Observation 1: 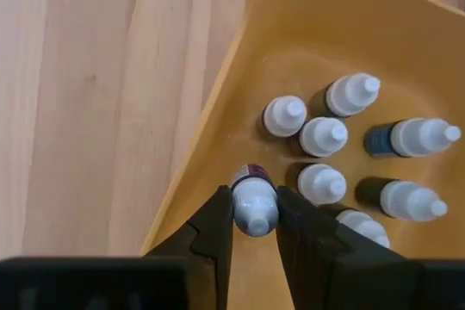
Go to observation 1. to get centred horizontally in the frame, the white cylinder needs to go left.
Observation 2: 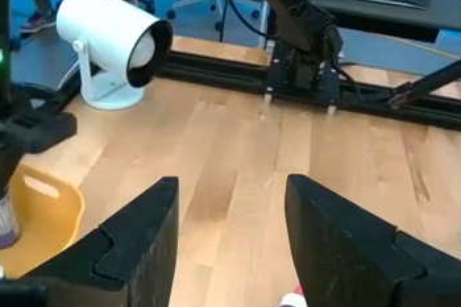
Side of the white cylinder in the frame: left.
